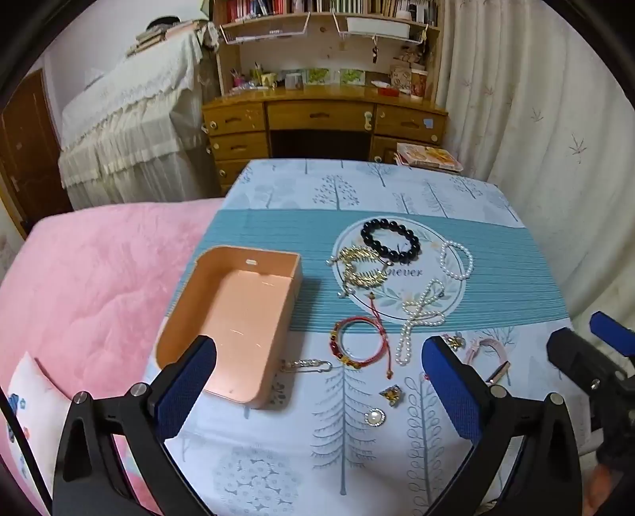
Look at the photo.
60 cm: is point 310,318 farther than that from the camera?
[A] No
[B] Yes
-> A
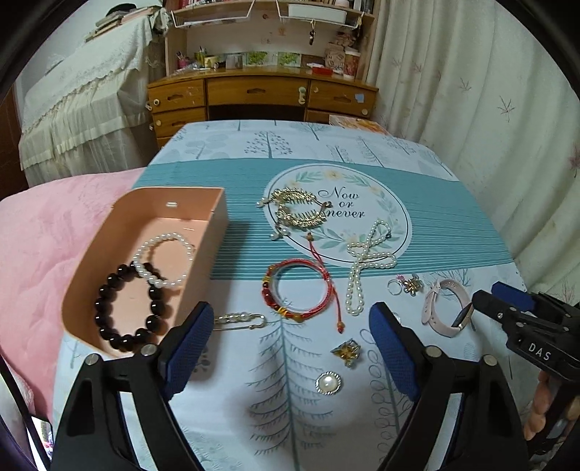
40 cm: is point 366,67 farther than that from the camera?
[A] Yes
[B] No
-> A
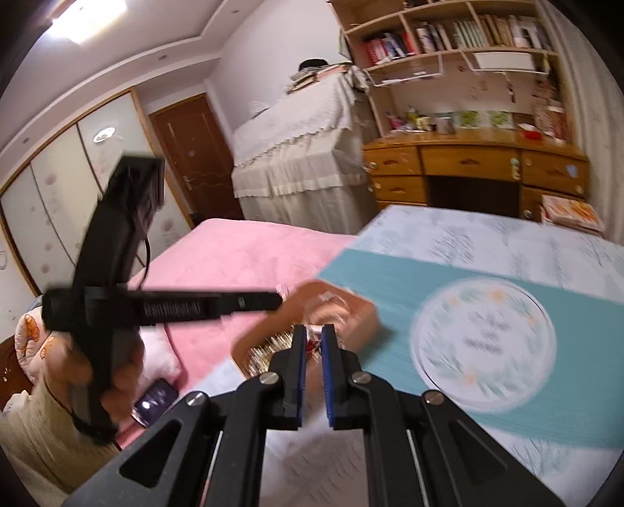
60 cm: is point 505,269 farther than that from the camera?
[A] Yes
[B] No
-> B
